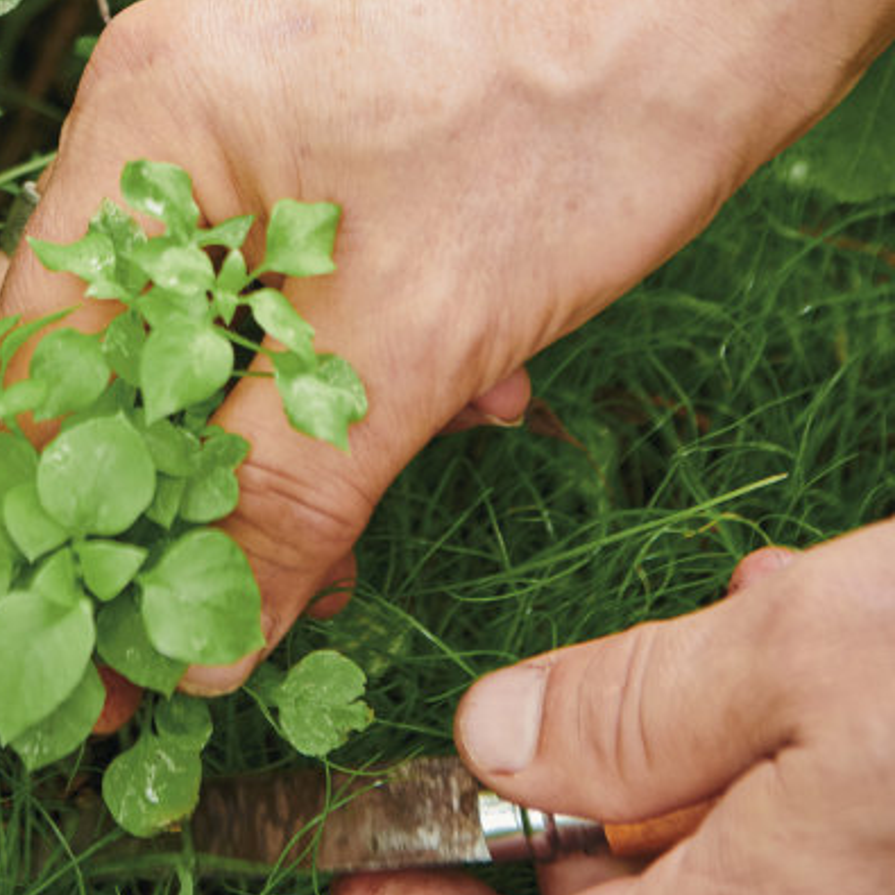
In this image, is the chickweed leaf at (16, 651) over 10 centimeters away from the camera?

yes

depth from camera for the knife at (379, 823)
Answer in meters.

Roughly 0.309 meters.

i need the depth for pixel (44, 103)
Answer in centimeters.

The camera is 40.2 centimeters from pixel (44, 103).

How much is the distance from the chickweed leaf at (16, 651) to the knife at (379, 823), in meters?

Just about 0.087 meters.

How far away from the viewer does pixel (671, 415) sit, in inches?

Estimated at 14.2 inches.

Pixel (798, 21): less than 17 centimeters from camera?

no

